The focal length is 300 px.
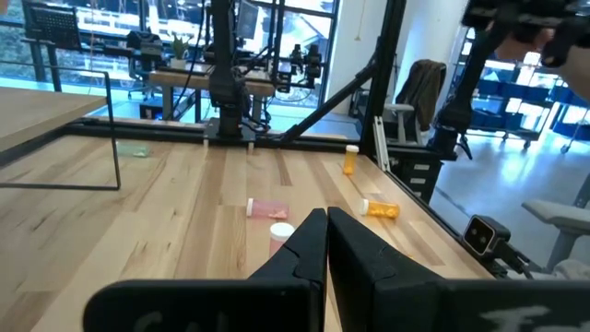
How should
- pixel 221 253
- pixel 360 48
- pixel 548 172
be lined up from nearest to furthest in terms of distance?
pixel 221 253, pixel 548 172, pixel 360 48

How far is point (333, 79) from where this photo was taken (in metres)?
4.77

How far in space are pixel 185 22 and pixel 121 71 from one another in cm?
109.4

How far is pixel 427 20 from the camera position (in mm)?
3933

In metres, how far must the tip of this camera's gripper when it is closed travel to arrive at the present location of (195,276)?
0.27

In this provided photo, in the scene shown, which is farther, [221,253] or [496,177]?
[496,177]

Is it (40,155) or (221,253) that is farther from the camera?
(40,155)

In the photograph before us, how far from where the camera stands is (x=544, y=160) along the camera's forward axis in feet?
14.19

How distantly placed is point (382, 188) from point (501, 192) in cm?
305.0

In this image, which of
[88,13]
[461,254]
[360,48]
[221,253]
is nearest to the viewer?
[221,253]

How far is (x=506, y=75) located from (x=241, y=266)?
5.37m

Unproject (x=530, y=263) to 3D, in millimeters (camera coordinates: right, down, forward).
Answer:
(313, 127, 397)

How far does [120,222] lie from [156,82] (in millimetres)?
1777

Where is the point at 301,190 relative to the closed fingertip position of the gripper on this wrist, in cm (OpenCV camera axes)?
(-0.3, 2.2, 45.4)

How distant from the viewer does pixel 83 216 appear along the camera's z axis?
0.40 metres

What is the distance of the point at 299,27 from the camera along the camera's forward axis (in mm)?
4351

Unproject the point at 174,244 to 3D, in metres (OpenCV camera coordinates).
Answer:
(-0.153, 0.095, 0.370)

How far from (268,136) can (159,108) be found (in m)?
2.22

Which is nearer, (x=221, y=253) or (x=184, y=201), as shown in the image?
(x=221, y=253)

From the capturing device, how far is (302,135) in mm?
851

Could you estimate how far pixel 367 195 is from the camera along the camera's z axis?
1.917ft

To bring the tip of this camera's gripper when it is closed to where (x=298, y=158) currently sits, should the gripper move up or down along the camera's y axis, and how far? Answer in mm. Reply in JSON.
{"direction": "up", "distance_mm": 45}

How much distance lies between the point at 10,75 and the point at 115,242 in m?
4.75

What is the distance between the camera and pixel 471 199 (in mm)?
2781

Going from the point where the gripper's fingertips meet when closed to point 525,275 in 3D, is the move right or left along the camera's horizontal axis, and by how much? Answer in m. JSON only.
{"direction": "right", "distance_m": 0.284}

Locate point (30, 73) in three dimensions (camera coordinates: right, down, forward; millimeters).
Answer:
(-3282, -1173, 3626)

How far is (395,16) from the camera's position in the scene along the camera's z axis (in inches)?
27.48
